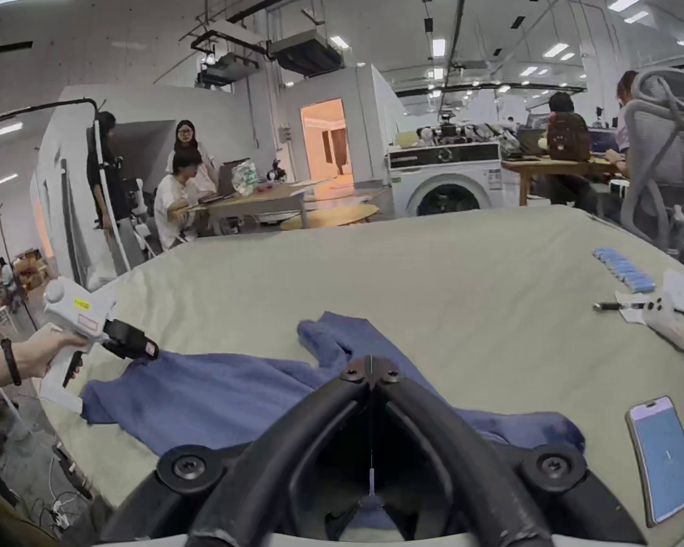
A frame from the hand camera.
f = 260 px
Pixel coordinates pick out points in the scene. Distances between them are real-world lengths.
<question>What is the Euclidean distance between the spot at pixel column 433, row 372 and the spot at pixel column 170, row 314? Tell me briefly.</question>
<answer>That's roughly 60.8 cm.</answer>
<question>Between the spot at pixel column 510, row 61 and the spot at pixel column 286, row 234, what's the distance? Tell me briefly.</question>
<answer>Around 823.7 cm.</answer>
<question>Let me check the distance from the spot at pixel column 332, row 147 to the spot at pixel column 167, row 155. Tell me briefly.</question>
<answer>Around 383.7 cm, point to point.</answer>
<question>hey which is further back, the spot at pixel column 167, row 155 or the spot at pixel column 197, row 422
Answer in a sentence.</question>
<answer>The farther one is the spot at pixel column 167, row 155.</answer>
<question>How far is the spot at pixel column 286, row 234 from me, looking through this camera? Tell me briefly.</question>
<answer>Depth: 114.7 cm.</answer>
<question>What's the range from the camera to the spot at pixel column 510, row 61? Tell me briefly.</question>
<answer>Roughly 463.6 cm from the viewpoint.</answer>
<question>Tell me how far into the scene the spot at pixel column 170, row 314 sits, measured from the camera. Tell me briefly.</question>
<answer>Depth: 57.8 cm.</answer>
